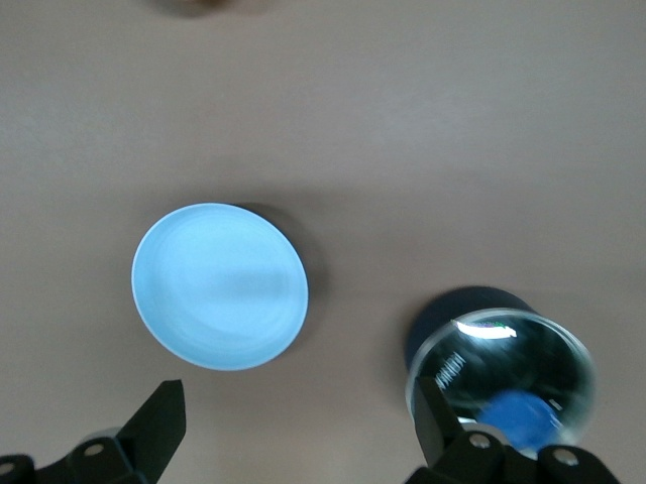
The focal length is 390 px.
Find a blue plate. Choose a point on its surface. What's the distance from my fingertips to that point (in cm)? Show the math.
Where the fingertips would meet: pixel (299, 385), depth ≈ 16.4 cm
Blue plate: pixel (220, 281), depth ≈ 44.7 cm
Ahead = object depth - fingertip depth = 44.7 - 16.4 = 28.3 cm
Right of the fingertips ≈ -10.9 cm
Down from the fingertips ≈ -1.6 cm
Distance = sqrt(ahead^2 + right^2 + down^2) = sqrt(28.3^2 + (-10.9)^2 + (-1.6)^2) = 30.4 cm
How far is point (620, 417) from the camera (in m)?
0.440
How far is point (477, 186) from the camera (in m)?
0.398
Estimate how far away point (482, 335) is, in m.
0.334
